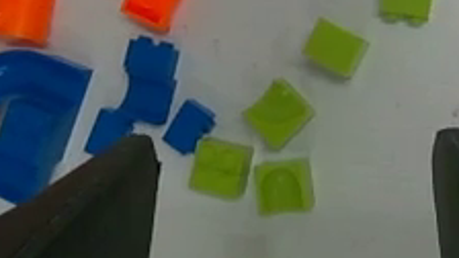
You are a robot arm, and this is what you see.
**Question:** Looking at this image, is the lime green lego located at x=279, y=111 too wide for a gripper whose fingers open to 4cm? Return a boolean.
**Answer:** False

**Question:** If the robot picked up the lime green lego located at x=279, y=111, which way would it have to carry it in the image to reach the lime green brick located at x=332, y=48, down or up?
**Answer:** Up

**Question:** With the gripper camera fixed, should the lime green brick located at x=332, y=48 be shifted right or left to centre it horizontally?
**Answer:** Left

